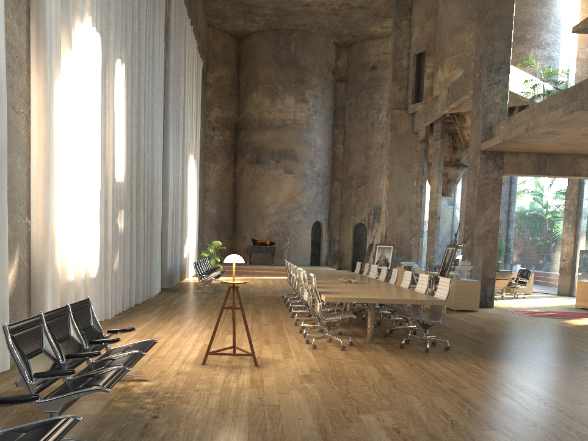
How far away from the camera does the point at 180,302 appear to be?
1214 cm

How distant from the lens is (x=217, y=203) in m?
27.0

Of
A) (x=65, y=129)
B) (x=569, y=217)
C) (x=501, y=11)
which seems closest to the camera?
(x=65, y=129)

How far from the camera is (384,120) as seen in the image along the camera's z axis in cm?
2722

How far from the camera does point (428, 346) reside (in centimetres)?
726

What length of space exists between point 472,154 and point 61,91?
10216 millimetres

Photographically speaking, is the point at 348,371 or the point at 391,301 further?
the point at 391,301

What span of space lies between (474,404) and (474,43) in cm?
1451

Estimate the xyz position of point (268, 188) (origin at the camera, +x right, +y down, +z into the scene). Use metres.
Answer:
(-1.23, -1.53, 26.66)

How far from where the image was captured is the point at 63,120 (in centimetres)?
684

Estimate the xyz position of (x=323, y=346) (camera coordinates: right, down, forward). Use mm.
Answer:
(424, 1773, 7420)

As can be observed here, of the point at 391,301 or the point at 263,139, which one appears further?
the point at 263,139

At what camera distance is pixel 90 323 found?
5069 mm

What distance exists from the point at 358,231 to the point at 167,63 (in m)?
15.1

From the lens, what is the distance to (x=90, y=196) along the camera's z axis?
7678 mm

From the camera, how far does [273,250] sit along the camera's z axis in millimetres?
25162

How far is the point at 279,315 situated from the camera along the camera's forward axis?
1055 cm

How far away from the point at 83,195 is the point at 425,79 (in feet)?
49.7

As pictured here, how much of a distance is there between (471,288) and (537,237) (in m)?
26.2

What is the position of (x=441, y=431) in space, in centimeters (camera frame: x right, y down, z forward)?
(116, 165, 406)

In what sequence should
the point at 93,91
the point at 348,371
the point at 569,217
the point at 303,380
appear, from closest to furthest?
1. the point at 303,380
2. the point at 348,371
3. the point at 93,91
4. the point at 569,217

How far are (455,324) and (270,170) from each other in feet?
57.7
